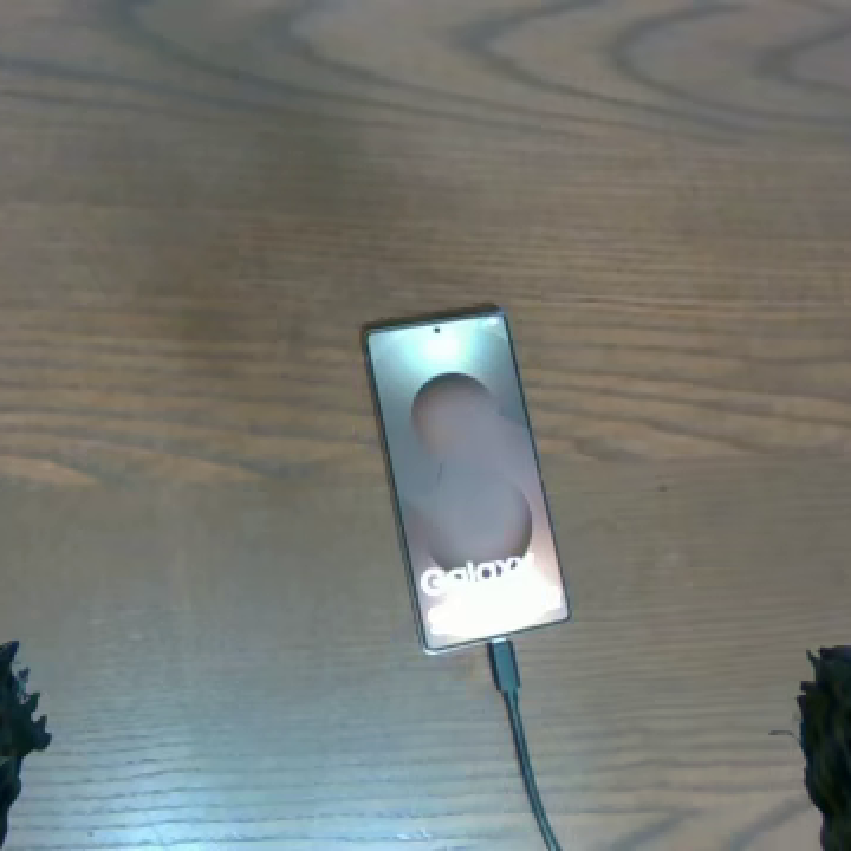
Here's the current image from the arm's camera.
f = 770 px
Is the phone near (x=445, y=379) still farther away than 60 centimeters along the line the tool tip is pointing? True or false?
False
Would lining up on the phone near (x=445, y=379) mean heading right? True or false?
True
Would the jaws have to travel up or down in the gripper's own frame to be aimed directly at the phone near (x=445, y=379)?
Down
